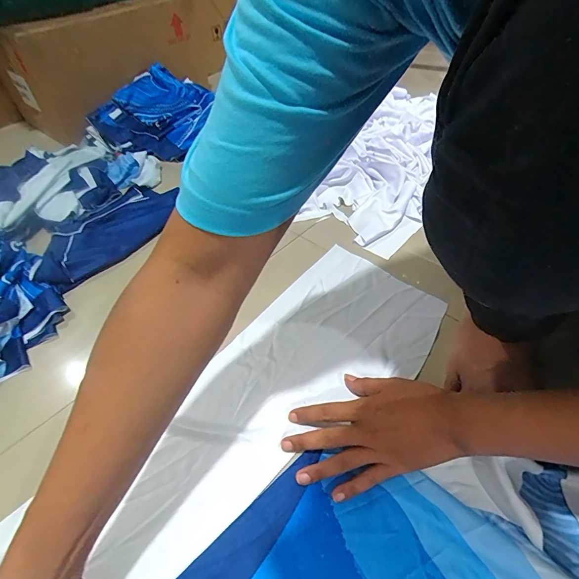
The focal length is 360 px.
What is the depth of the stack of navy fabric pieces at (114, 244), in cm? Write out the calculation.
Opposite edges: (35, 274), (178, 193)
Actual span ~ 32.2 cm
Span in pixels = sqrt((178 - 35)**2 + (274 - 193)**2) = 164 px
Depth = focal length * actual span / span in pixels = 360 * 32.2 / 164 = 70.7 cm
